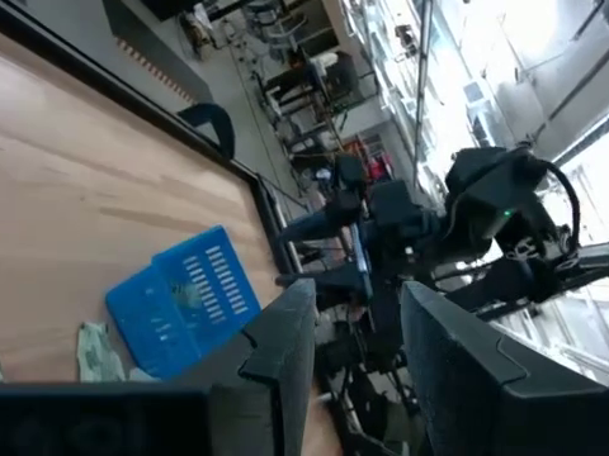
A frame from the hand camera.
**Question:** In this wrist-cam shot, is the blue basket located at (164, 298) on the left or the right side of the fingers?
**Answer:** left

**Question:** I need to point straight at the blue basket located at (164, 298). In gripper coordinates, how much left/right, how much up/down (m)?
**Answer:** 0.127 meters left / 0.090 meters down

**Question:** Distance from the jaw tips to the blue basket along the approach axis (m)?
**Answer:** 0.162 meters

